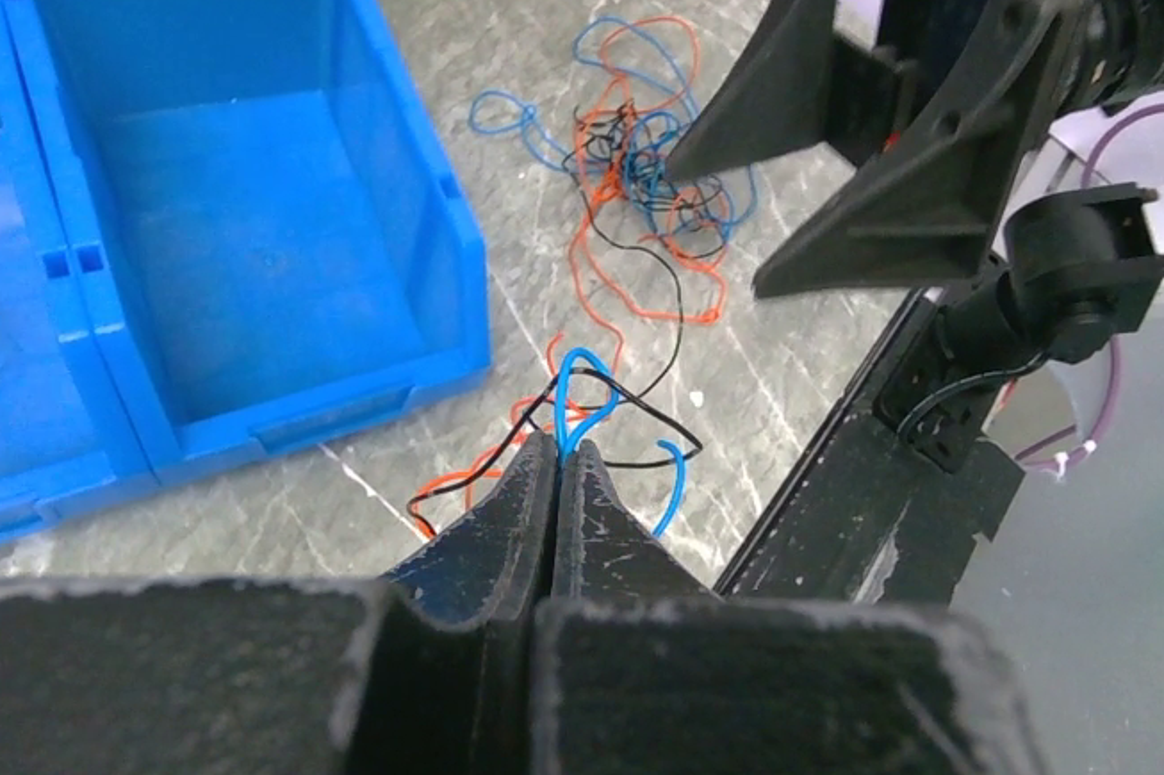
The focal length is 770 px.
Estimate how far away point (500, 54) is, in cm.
53.6
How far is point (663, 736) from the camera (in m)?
0.030
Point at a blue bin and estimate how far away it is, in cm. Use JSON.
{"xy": [268, 220], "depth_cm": 42.8}
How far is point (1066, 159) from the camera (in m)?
0.691
